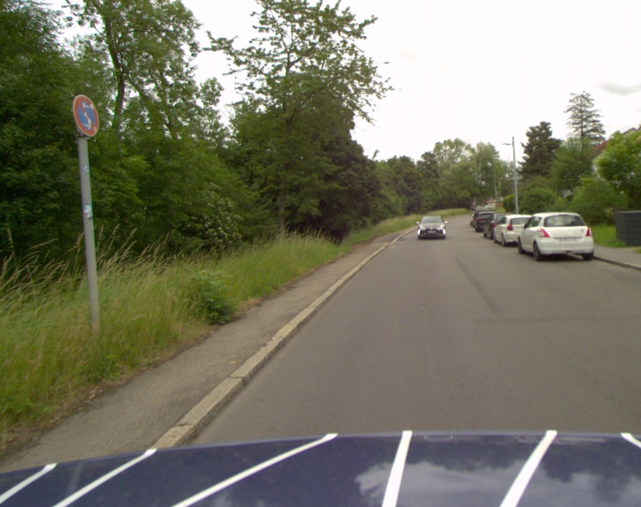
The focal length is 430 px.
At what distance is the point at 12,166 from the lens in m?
12.3

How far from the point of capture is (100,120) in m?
13.2

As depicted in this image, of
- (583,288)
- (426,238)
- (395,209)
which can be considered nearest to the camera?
(583,288)

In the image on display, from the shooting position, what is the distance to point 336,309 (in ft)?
25.8

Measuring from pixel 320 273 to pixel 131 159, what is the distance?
8352 mm

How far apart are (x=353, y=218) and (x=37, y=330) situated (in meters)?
29.8

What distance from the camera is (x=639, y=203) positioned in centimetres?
2002

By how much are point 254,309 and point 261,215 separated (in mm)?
20027

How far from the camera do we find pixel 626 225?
13.4 meters

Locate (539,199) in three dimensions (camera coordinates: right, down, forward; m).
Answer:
(20.91, -4.96, 37.05)

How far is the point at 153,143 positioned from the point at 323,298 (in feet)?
38.3

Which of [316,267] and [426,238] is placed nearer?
[316,267]

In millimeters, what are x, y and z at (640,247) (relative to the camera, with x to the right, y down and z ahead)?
(11125, -127, 12891)

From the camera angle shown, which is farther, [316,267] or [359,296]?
[316,267]

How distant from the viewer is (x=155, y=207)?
17015mm

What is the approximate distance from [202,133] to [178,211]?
17.6 meters

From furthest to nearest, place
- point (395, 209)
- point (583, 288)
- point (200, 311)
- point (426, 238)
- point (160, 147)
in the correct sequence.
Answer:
point (395, 209) > point (426, 238) > point (160, 147) > point (583, 288) > point (200, 311)

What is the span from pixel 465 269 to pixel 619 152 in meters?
16.8

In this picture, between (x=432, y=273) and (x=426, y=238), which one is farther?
(x=426, y=238)

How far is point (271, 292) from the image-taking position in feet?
30.5

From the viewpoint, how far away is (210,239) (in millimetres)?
21782

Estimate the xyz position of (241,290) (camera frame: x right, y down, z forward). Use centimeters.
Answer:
(-130, 65, 830)

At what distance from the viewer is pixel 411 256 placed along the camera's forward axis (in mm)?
15485
